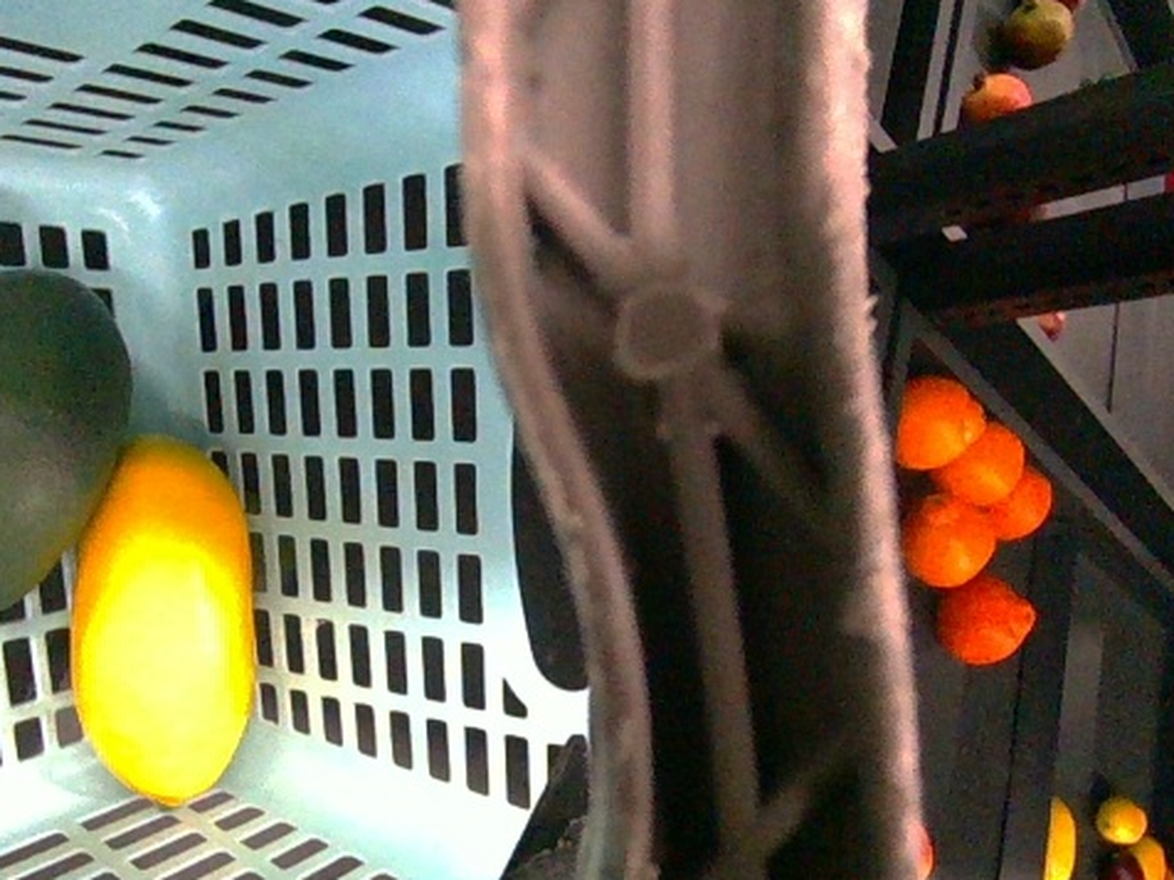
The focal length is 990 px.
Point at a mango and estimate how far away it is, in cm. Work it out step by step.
Pixel: (164, 624)
Edges: (164, 440), (164, 804)
Size in the image = 804 - 440 = 364 px
True size ≈ 11.6 cm
Distance from the camera = focal length · true size / size in the image = 990 · 11.6 / 364 = 31.5 cm
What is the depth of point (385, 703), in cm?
31.7
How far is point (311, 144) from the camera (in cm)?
27.4
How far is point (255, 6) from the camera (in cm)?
20.9
